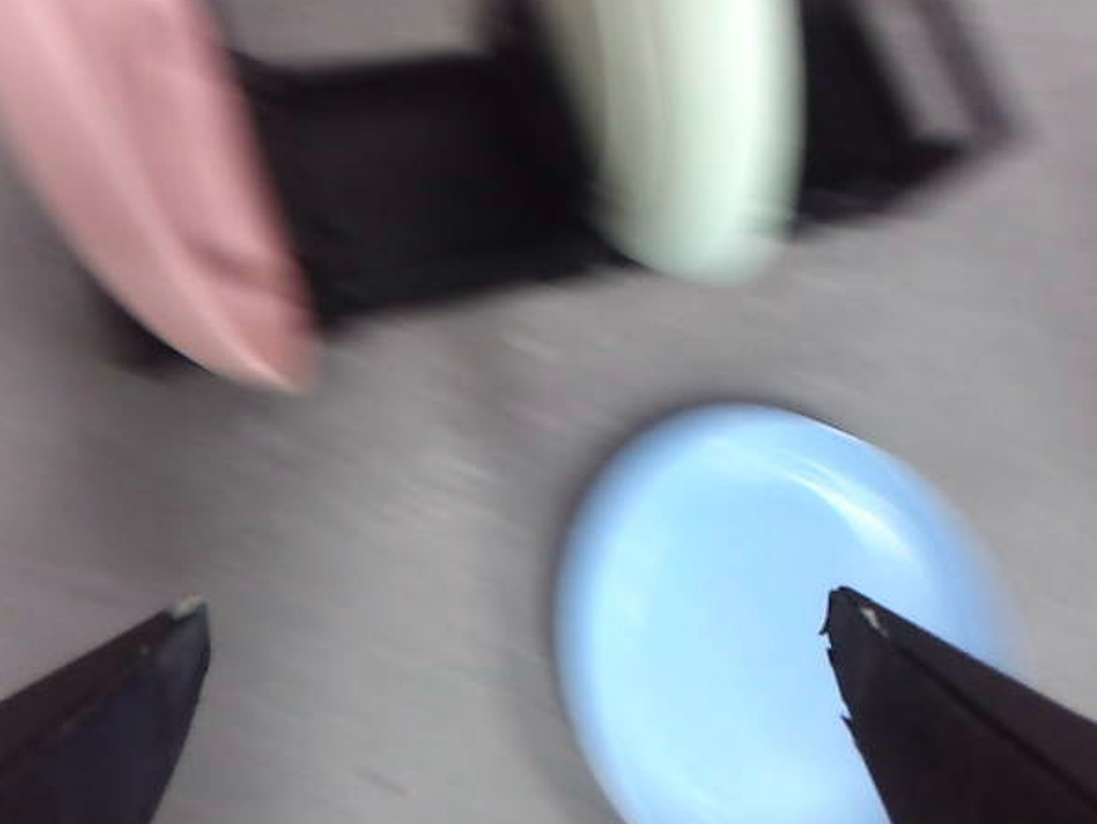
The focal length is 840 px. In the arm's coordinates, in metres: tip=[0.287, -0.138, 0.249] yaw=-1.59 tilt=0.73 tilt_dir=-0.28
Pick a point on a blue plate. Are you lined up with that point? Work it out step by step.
Blue plate: pixel (774, 619)
Going straight down, the gripper lands at: (394, 683)
Gap right in the picture ≈ 0.168 m
Gap up in the picture ≈ 0.027 m
Picture right, in the arm's axes = (cos(yaw), sin(yaw)) = (cos(-1.59), sin(-1.59)) = (-0.019, -1.000)
Picture up, in the arm's axes = (-sin(yaw), cos(yaw)) = (1.000, -0.019)
Move = gap right · picture right + gap up · picture up = 0.168 · (-0.019, -1.000) + 0.027 · (1.000, -0.019) = (0.024, -0.169) m
Target = tip + move = (0.287, -0.138) + (0.024, -0.169) = (0.311, -0.307) m
Length of the move = √(0.024² + (-0.169)²) = 0.171 m
Lined up (within 0.02 m)? 0.171 ≥ 0.02, so no
